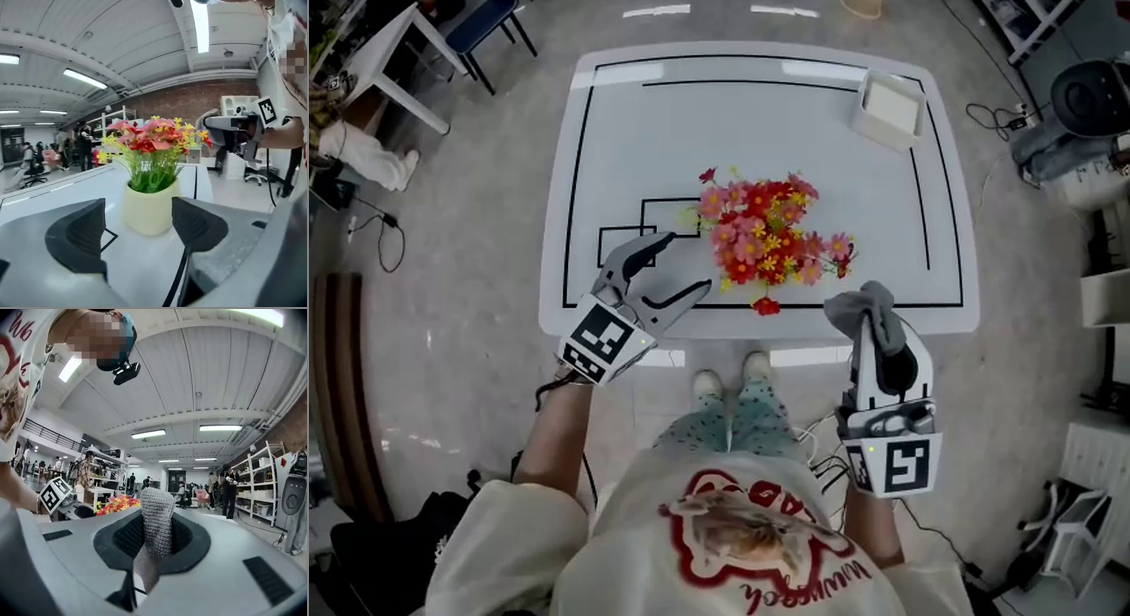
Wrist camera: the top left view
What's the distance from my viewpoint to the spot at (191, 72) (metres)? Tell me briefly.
The camera sees the spot at (191, 72) at a depth of 2.314 metres.
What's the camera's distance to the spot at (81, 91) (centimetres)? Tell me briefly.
The range from the camera to the spot at (81, 91) is 279.0 centimetres.
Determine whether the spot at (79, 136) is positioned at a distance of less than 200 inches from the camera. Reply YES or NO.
YES.
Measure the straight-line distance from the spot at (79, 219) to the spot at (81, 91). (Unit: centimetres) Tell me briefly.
The spot at (79, 219) and the spot at (81, 91) sit about 447.7 centimetres from each other.
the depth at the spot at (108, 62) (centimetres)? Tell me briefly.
The camera is separated from the spot at (108, 62) by 176.4 centimetres.
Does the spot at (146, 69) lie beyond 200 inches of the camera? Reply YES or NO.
NO.
